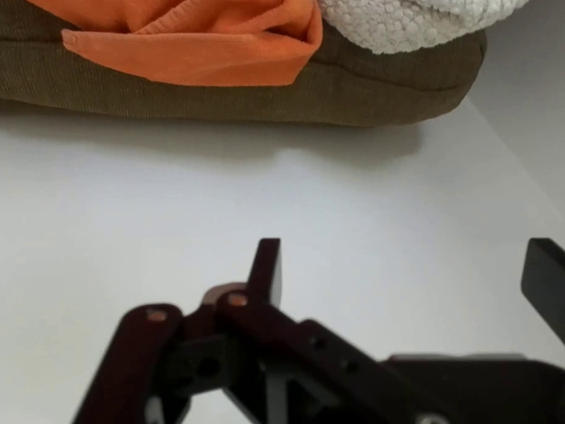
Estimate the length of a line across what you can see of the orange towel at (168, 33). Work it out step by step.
Real size ~ 26.0 cm
Opposite edges: (62, 33), (321, 33)
Size in pixels = 321 - 62 = 259 px
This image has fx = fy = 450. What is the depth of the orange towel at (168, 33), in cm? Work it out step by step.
Depth = focal length * real size / size in pixels = 450 * 26.0 / 259 = 45.2 cm
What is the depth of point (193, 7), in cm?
43.8
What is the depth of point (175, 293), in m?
0.563
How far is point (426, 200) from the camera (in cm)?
76.4
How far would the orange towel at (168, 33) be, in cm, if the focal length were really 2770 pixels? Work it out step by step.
Depth = focal length * real size / size in pixels = 2770 * 26.0 / 259 = 278.1 cm
